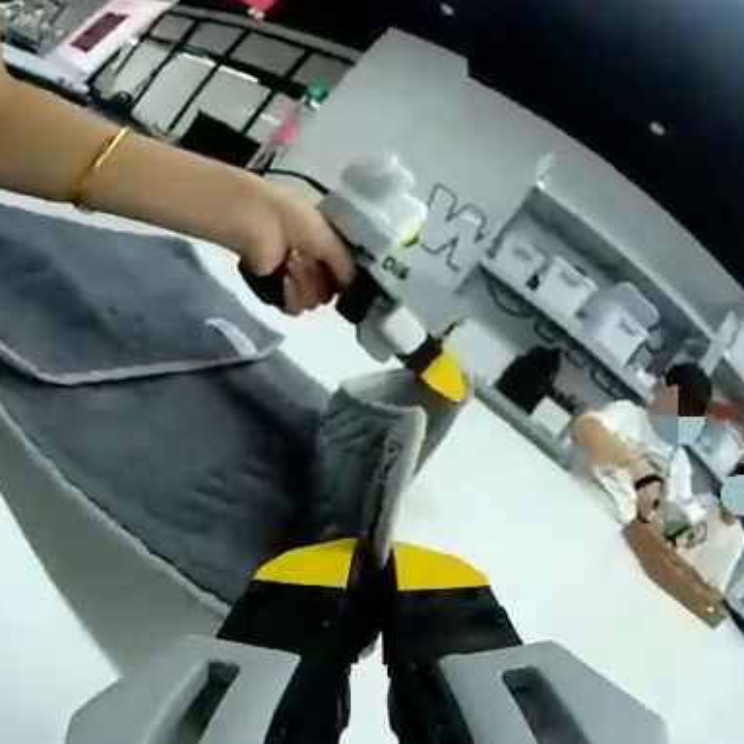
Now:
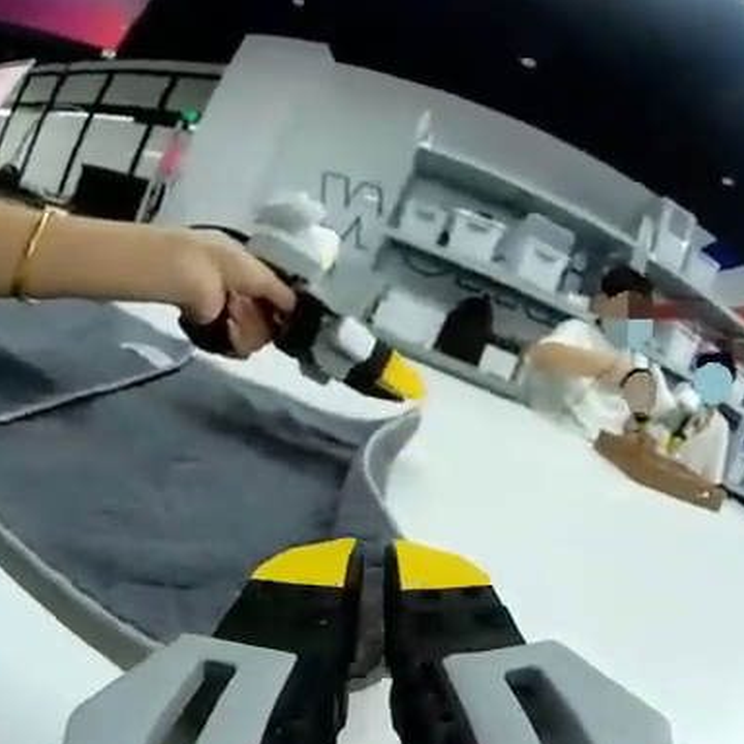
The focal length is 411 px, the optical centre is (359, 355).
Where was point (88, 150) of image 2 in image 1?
[206, 98]
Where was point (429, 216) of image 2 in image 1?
[526, 255]
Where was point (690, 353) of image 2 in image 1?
[734, 459]
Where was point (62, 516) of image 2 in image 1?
[113, 510]
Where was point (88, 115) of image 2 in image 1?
[214, 65]
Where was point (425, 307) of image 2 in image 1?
[497, 343]
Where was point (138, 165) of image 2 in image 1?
[253, 127]
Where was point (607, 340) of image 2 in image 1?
[654, 430]
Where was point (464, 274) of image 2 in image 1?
[543, 321]
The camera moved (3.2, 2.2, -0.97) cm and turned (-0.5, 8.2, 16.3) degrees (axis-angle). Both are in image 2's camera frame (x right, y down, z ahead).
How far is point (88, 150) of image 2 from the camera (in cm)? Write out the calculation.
Same point in image 1: (206, 98)
Lens distortion: too large to triangulate
Depth ≈ 328.1 cm
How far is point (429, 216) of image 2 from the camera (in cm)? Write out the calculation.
Same point in image 1: (526, 255)
Lens distortion: too large to triangulate
Depth ≈ 227.2 cm
